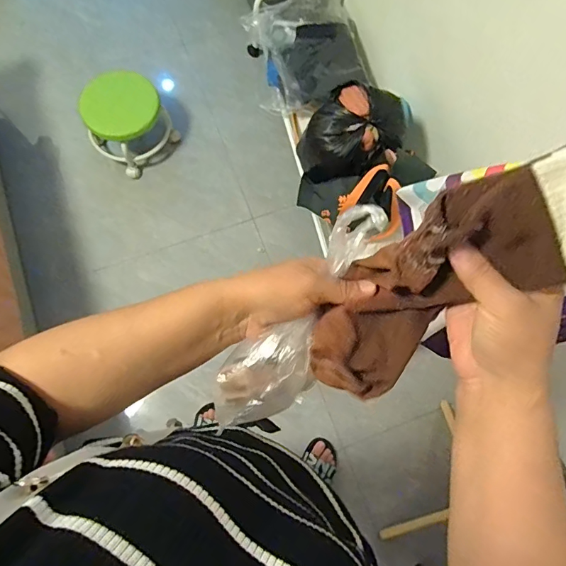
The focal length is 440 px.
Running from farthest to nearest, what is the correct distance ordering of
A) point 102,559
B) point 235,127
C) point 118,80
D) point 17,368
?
point 235,127 > point 118,80 > point 17,368 > point 102,559

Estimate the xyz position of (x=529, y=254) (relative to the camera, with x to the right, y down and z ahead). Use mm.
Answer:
(154, -18, 273)

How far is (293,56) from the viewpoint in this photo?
4.754ft

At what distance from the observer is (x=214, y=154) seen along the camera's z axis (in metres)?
1.614

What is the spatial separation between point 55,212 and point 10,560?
63.35 inches

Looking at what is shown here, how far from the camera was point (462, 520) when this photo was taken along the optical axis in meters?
0.304

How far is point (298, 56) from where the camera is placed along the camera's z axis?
4.748ft

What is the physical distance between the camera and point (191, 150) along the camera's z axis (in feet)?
5.378

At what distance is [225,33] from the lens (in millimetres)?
1794

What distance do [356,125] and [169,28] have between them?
1159 millimetres

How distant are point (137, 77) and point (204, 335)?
4.525 feet

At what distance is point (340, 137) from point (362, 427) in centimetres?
86.2

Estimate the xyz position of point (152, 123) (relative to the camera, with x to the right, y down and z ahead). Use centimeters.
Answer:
(-44.0, -54.1, 147.2)

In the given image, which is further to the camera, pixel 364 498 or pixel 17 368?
pixel 364 498

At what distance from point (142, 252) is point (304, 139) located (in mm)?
722

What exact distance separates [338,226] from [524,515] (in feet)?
0.766

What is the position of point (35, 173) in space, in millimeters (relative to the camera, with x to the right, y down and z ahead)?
(-928, -410, 1630)

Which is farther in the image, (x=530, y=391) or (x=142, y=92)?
(x=142, y=92)

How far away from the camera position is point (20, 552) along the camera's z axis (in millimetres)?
189

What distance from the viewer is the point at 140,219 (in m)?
1.594

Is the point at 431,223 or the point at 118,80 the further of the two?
the point at 118,80

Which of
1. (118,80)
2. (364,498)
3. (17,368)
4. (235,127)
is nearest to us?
(17,368)

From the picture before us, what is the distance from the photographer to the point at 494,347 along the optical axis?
0.946 ft
